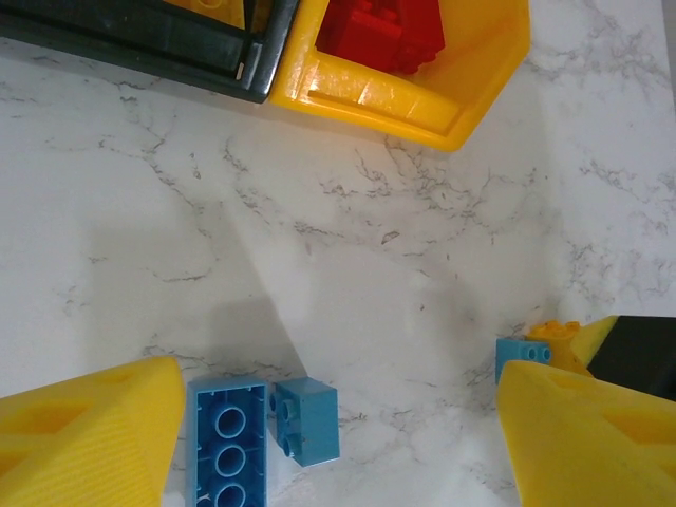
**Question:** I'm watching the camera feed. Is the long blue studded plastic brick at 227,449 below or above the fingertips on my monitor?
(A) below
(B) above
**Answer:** (A) below

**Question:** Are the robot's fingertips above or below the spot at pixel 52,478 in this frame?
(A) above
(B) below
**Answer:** (A) above

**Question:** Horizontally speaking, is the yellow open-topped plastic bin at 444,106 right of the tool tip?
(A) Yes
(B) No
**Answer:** (A) Yes

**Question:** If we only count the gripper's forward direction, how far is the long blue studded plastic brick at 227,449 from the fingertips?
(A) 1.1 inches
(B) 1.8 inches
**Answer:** (B) 1.8 inches

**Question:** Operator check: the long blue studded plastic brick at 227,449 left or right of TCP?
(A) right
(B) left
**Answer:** (B) left

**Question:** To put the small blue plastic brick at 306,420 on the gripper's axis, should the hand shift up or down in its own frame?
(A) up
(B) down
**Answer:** (B) down

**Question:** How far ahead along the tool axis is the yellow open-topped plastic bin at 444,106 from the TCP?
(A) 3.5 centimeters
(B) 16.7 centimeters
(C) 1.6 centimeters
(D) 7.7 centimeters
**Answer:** (B) 16.7 centimeters

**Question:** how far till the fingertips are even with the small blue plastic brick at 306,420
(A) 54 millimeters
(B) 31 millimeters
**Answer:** (A) 54 millimeters

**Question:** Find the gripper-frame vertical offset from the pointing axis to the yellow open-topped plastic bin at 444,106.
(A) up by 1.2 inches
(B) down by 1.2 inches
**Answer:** (A) up by 1.2 inches

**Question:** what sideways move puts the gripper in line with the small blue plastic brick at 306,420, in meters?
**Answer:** left by 0.015 meters

